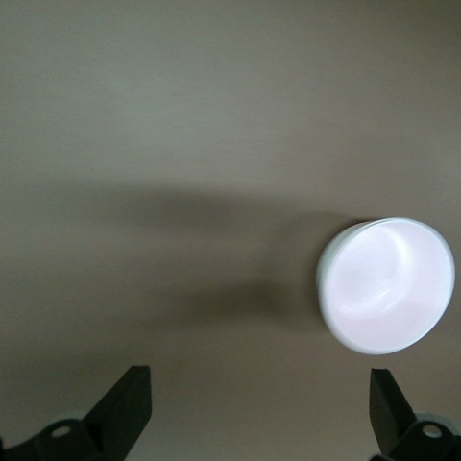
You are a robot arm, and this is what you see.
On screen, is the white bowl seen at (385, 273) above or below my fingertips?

above

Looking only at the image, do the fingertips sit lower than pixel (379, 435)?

no

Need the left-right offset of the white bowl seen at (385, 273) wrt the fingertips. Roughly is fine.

109 mm to the right

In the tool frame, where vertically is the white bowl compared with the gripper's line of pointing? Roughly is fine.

6 mm up

